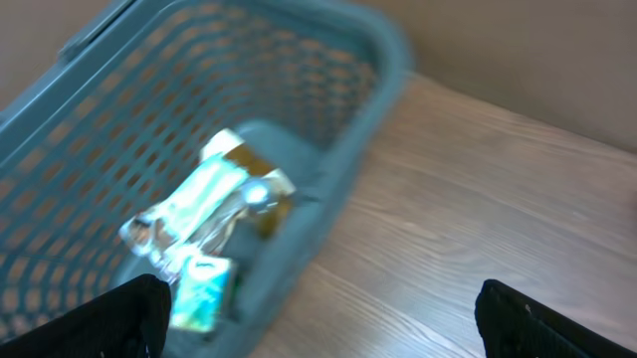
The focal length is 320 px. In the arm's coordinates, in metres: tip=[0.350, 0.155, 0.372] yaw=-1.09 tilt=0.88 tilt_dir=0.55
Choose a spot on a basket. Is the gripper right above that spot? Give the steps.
Basket: at (280, 70)
Where the gripper would land: (339, 318)
Gap right in the image ≈ -0.066 m
Gap up in the image ≈ 0.282 m
Image right, in the arm's axes = (cos(yaw), sin(yaw)) = (cos(-1.09), sin(-1.09)) = (0.462, -0.887)
Image up, in the arm's axes = (-sin(yaw), cos(yaw)) = (0.887, 0.462)
Move = gap right × image right + gap up × image up = -0.066 × (0.462, -0.887) + 0.282 × (0.887, 0.462) = (0.220, 0.189) m
Goal = tip + move = (0.350, 0.155) + (0.220, 0.189) = (0.570, 0.344) m
Length of the move = √(0.220² + 0.189²) = 0.290 m
Lined up (within 0.02 m)? 0.290 ≥ 0.02, so no
